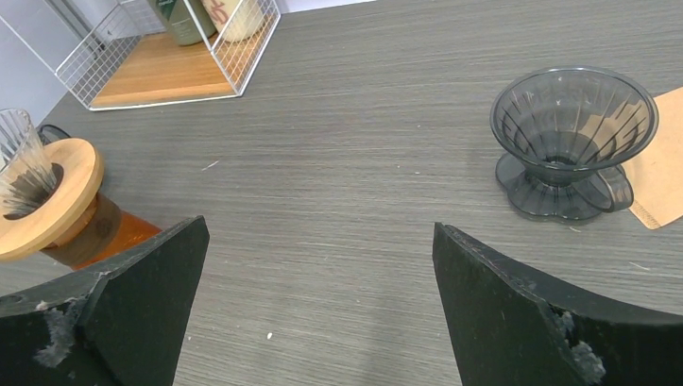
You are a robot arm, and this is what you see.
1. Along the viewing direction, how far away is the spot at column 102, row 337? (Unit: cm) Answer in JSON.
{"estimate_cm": 8.1}
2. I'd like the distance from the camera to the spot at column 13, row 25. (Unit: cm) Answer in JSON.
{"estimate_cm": 71.6}
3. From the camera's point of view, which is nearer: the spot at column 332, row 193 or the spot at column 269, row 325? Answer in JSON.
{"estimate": "spot at column 269, row 325"}
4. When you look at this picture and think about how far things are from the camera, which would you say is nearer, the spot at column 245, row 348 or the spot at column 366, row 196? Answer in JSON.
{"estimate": "spot at column 245, row 348"}
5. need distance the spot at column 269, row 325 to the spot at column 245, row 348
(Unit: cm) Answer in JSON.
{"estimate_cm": 2.8}
